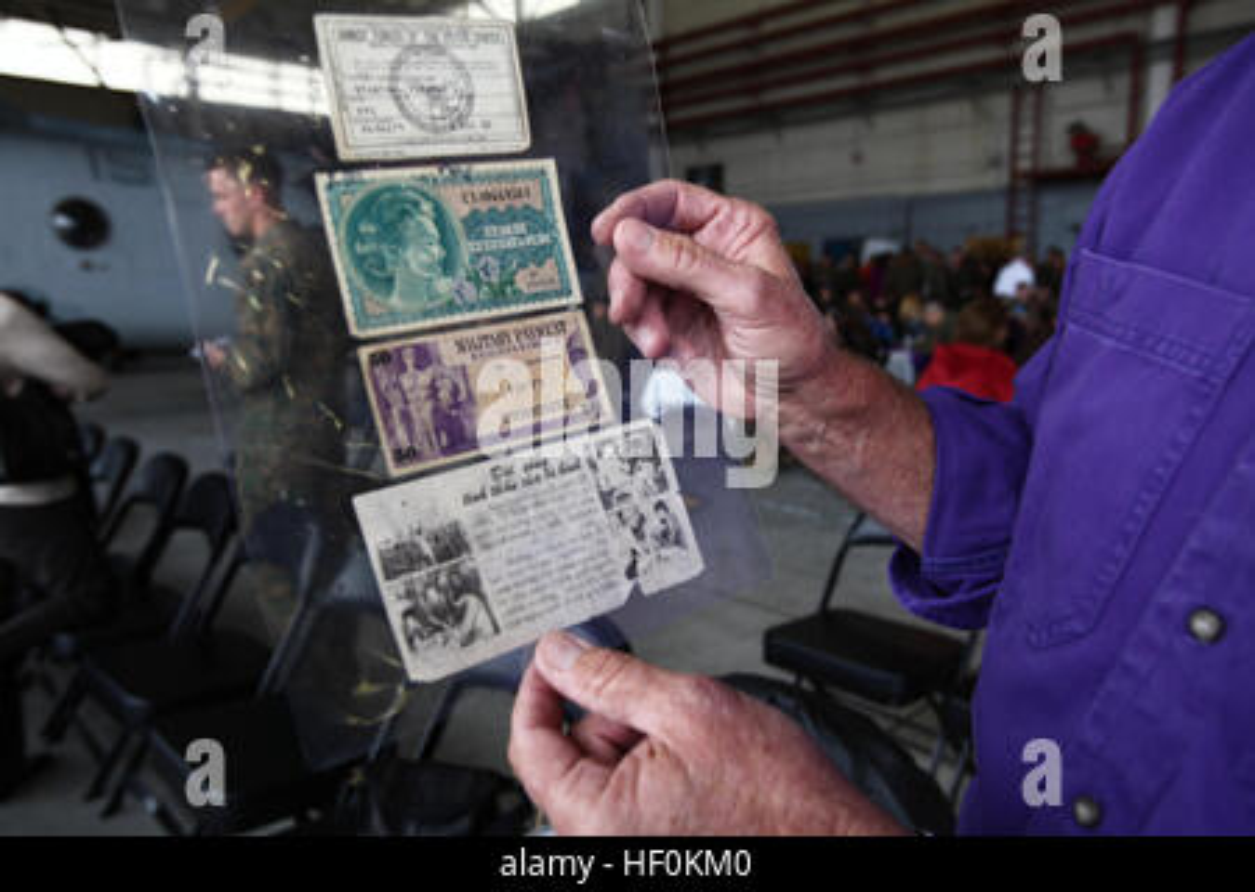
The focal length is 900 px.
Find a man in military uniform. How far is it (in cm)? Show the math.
Pixel: (280, 366)
Endpoints: (263, 149), (285, 623)
Size in the image = sqrt((285 - 263)^2 + (623 - 149)^2) = 475 px
Actual size ≈ 150.0 cm
Distance from the camera = focal length * actual size / size in the image = 900 * 150.0 / 475 = 284.2 cm
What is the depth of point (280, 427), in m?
2.903
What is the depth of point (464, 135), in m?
2.953
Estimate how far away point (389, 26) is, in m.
2.838
